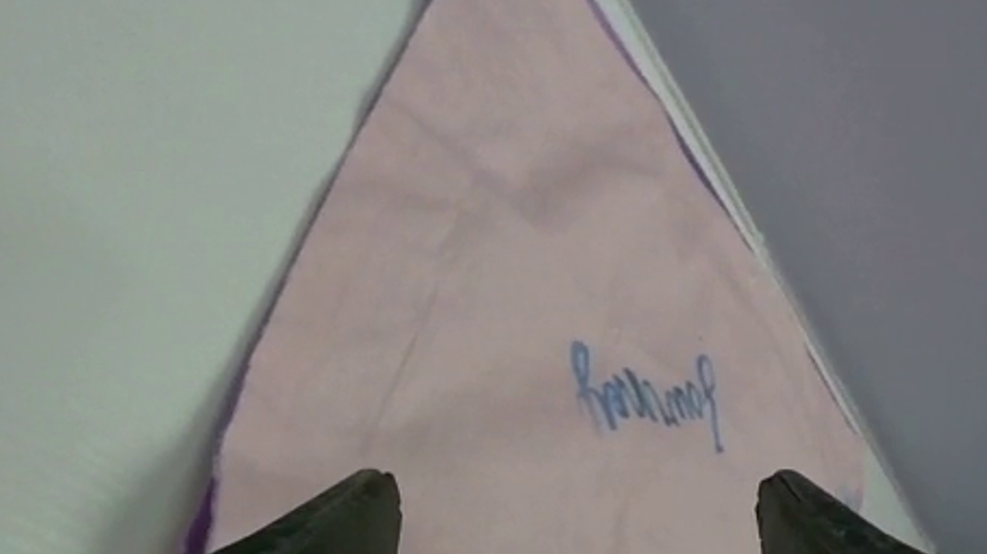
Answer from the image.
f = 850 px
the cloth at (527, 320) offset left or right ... left by 3.1 cm
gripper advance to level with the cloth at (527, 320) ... 17.5 cm
